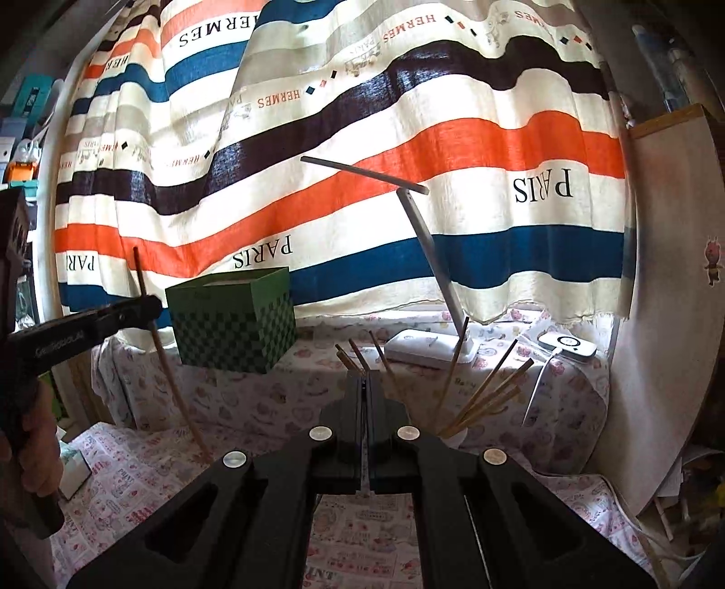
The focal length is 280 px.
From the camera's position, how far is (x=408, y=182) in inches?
13.34

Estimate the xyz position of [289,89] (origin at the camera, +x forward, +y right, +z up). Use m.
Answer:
(0.357, -0.124, 0.367)

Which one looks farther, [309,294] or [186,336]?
[309,294]

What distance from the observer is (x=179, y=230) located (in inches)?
15.88

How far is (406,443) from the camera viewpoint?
0.242ft

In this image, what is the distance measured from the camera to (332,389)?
38.2 centimetres

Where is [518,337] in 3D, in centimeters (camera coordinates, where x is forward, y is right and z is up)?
(40.1, 25.4, -5.2)

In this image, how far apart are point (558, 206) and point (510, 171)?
97mm

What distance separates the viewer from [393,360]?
38.7 centimetres

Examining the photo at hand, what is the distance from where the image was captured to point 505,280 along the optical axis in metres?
0.314

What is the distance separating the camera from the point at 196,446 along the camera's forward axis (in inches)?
14.86

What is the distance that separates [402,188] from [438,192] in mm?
52

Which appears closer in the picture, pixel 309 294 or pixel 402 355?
pixel 402 355

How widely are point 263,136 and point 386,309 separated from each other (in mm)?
352

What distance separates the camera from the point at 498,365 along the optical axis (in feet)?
1.136

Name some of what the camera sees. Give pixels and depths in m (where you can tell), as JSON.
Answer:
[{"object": "white desk lamp", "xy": [428, 245], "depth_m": 0.350}, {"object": "chopstick", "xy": [175, 385]}]

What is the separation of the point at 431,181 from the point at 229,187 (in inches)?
11.96

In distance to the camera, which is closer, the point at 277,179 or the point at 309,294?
the point at 277,179
